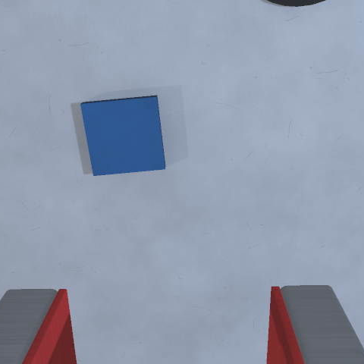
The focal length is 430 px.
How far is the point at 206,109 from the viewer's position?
0.299 metres

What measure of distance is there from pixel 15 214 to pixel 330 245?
0.797 feet

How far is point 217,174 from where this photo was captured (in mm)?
315

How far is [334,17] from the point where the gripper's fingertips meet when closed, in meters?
0.252

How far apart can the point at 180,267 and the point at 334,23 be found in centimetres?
20.8

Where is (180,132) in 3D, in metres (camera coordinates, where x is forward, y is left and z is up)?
(0.304, 0.001, 0.035)

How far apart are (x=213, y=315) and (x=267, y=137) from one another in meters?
0.156

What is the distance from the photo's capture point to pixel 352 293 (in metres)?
0.350

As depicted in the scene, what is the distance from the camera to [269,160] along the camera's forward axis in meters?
0.311

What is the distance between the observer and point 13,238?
33.3cm

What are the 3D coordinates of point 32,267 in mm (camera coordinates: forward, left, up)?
(342, 117, -67)

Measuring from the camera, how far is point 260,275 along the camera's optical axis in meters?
0.344

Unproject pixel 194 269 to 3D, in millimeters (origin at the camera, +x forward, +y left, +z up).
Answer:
(342, -9, -69)

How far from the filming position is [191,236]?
0.332m

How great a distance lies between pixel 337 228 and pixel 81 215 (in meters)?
0.197

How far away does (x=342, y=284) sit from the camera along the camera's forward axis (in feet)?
1.139

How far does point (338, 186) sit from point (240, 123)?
9.0cm

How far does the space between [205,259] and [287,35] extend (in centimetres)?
17.6

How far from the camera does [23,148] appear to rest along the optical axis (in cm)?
30.9
